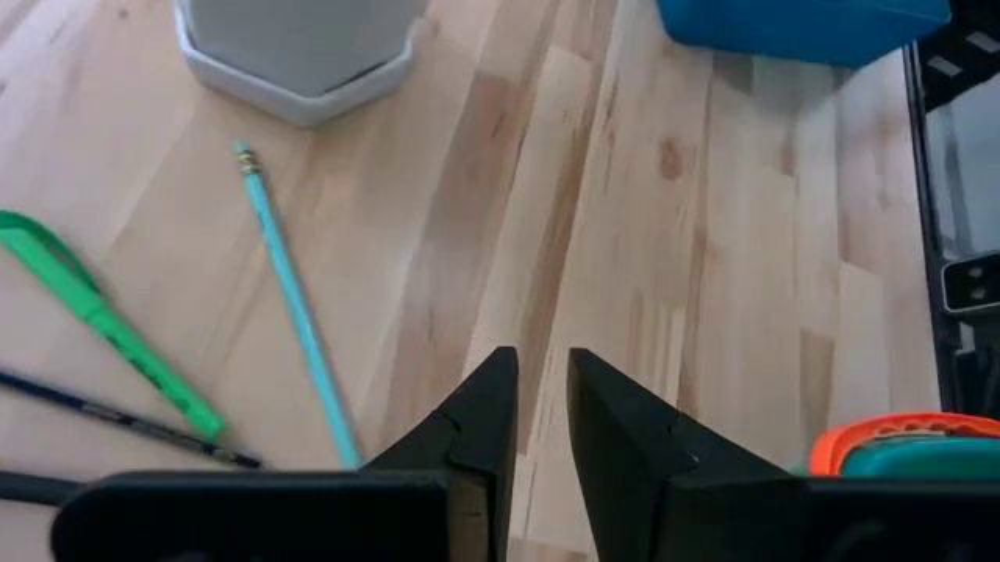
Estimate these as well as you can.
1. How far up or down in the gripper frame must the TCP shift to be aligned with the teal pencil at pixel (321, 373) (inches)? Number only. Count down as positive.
2.7
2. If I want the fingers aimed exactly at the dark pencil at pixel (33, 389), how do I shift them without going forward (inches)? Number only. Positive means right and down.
-8.2, 2.3
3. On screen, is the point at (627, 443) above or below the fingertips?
Below.
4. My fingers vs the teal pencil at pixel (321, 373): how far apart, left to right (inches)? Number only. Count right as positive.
-3.9
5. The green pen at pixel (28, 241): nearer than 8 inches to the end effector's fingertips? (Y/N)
N.
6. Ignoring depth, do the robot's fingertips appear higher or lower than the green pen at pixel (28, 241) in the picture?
Lower.
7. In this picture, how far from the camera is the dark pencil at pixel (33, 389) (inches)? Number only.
8.3
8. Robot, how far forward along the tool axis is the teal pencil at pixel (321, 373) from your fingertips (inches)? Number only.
4.7
